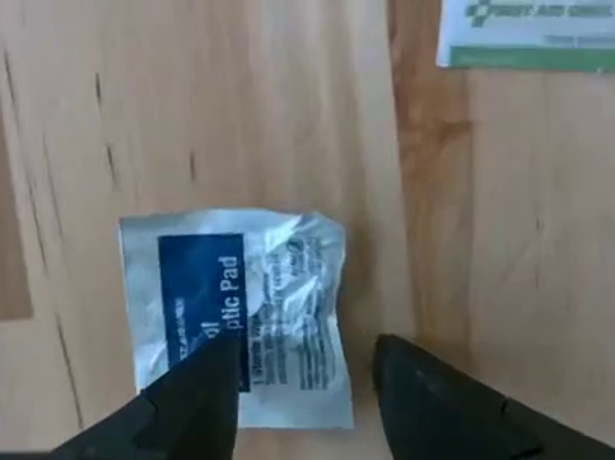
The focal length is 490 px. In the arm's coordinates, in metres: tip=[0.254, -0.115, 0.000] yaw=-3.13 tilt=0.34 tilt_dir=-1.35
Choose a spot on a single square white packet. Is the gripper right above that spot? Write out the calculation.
Single square white packet: at (238, 315)
Going straight down, the gripper lands at: (317, 362)
Gap right in the picture ≈ -0.017 m
Gap up in the picture ≈ 0.011 m
Picture right, in the arm's axes = (cos(yaw), sin(yaw)) = (cos(-3.13), sin(-3.13)) = (-1.000, -0.012)
Picture up, in the arm's axes = (-sin(yaw), cos(yaw)) = (0.012, -1.000)
Move = gap right × picture right + gap up × picture up = -0.017 × (-1.000, -0.012) + 0.011 × (0.012, -1.000) = (0.017, -0.011) m
Goal = tip + move = (0.254, -0.115) + (0.017, -0.011) = (0.271, -0.126) m
Length of the move = √(0.017² + (-0.011)²) = 0.02025 m
Lined up (within 0.02 m)? 0.02025 ≥ 0.02, so no
